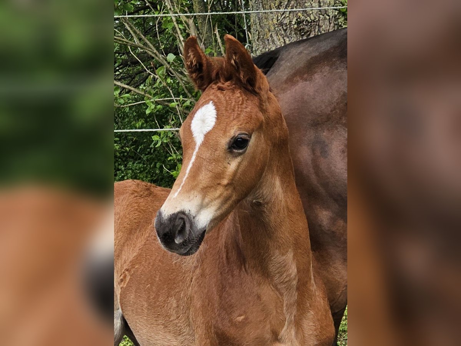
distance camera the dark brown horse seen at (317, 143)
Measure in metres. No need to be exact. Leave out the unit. 1.7
